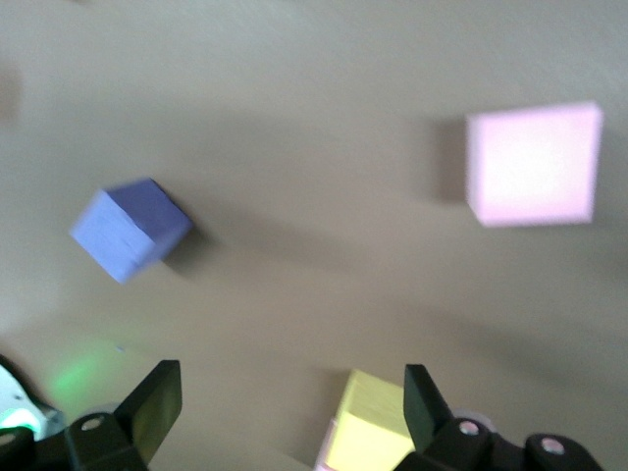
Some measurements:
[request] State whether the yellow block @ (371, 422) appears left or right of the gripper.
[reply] Right.
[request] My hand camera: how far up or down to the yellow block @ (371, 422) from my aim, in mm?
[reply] Down by 97 millimeters.
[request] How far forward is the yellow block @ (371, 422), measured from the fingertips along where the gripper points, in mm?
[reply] 133 millimeters.
